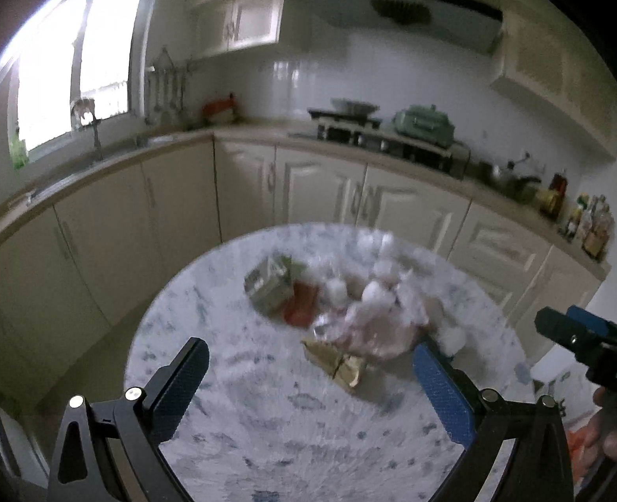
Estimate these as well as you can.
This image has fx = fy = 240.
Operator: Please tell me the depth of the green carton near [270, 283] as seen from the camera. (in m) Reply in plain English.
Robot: In camera coordinates, the green carton near [270, 283] has a depth of 0.348 metres.
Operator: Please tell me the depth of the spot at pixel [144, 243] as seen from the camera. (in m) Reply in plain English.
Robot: In camera coordinates, the spot at pixel [144, 243] has a depth of 1.077 metres.
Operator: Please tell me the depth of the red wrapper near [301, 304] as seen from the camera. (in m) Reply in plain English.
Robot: In camera coordinates, the red wrapper near [301, 304] has a depth of 0.363 metres.
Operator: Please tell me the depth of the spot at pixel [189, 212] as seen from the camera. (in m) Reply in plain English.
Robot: In camera coordinates, the spot at pixel [189, 212] has a depth of 1.298 metres.
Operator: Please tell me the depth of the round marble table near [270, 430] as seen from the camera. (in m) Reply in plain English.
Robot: In camera coordinates, the round marble table near [270, 430] has a depth of 0.212 metres.
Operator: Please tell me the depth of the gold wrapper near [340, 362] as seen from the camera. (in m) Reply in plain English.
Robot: In camera coordinates, the gold wrapper near [340, 362] has a depth of 0.291 metres.
